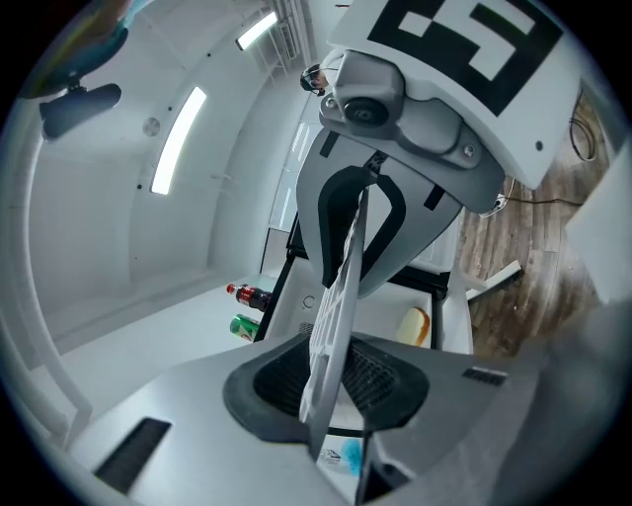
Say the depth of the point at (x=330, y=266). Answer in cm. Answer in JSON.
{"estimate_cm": 12.7}
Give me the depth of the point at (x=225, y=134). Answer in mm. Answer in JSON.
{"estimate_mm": 1927}
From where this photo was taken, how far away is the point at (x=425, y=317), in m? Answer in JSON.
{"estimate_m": 0.333}
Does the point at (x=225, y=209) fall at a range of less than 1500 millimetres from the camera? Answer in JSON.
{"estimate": false}
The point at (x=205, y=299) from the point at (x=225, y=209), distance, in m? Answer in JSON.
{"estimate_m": 1.745}
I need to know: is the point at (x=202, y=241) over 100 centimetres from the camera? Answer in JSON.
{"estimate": true}
